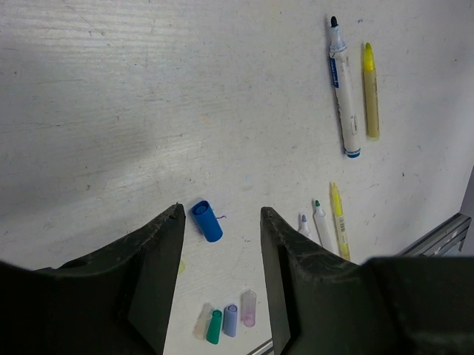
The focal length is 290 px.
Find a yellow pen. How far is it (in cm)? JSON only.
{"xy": [369, 64], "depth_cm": 27.9}
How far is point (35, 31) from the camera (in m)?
0.140
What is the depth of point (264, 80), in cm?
22.5
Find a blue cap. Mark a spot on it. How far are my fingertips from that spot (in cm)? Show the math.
Where the fingertips would meet: at (220, 213), depth ≈ 14.9 cm
Blue cap: at (203, 214), depth ≈ 21.5 cm
Forward = object depth - fingertip depth = 21.5 - 14.9 = 6.6 cm
Right of the fingertips ≈ -1.5 cm
Down from the fingertips ≈ 0.8 cm
Total distance = √(forward² + right² + down²) = √(6.6² + (-1.5)² + 0.8²) = 6.8 cm
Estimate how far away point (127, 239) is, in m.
0.098
